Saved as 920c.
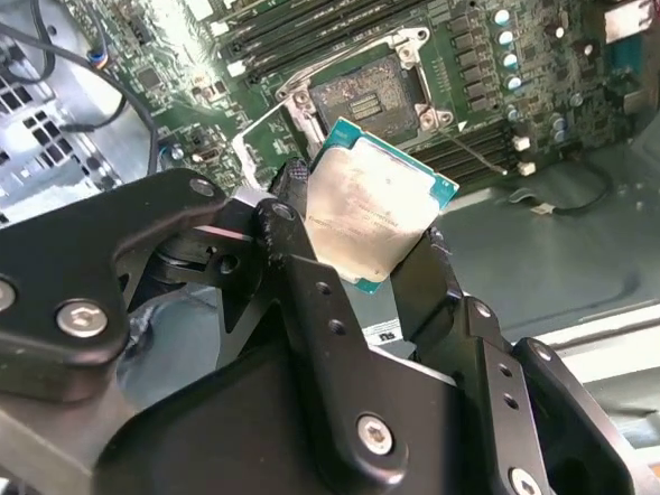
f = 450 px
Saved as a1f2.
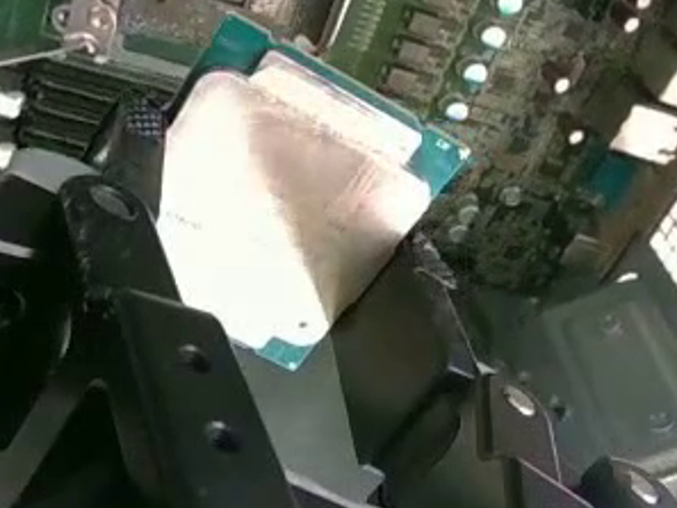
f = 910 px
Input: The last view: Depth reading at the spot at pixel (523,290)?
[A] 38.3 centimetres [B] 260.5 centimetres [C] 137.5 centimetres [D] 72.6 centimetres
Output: A
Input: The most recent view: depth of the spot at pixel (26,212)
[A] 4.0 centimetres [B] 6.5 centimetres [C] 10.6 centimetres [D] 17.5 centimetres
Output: C
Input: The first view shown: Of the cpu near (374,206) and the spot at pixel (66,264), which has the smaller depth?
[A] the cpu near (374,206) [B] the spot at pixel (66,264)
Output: B
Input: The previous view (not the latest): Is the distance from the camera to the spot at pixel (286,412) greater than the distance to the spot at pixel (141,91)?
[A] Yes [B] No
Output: B
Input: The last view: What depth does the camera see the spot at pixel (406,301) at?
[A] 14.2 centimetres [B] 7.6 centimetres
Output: A
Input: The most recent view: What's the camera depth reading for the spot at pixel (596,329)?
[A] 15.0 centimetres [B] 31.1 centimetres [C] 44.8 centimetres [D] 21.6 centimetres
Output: B
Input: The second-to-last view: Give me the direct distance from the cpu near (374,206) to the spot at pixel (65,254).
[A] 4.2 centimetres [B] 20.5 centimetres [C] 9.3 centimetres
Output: C
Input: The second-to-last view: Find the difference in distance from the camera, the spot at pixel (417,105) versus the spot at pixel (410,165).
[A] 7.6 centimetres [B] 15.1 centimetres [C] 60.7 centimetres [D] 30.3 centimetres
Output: B
